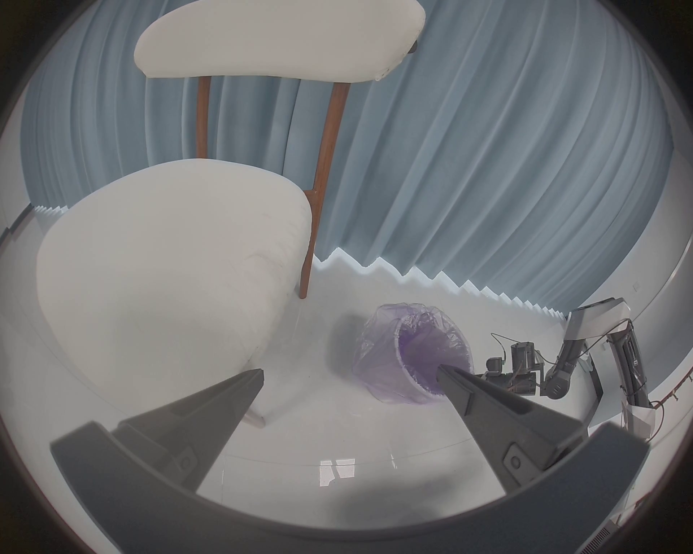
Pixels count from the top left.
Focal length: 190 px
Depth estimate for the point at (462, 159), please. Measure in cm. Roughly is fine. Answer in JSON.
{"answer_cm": 50}
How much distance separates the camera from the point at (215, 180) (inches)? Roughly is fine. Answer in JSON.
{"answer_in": 9}
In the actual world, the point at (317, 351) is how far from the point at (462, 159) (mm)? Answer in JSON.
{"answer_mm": 791}
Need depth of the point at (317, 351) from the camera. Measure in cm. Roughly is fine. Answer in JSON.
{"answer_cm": 55}
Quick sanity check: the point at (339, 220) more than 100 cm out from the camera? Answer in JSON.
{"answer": false}
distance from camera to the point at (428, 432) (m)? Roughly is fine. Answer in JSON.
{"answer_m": 0.44}
